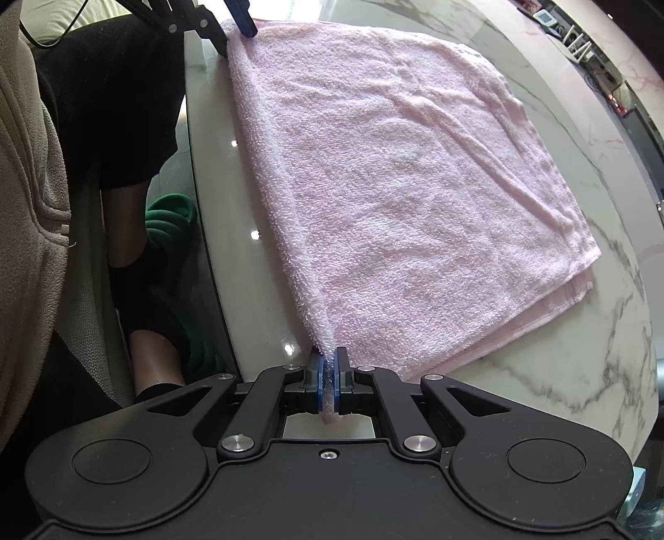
distance camera to the spot at (347, 301) - 16.1 centimeters
Euclidean the spot at (347, 301)–the spot at (425, 295) - 4.9 centimeters
Distance (the spot at (370, 173), the spot at (452, 442)) - 16.2 centimeters
the spot at (359, 67) z distance from camera - 20.3 centimeters
the spot at (243, 315) camera distance - 19.2 centimeters
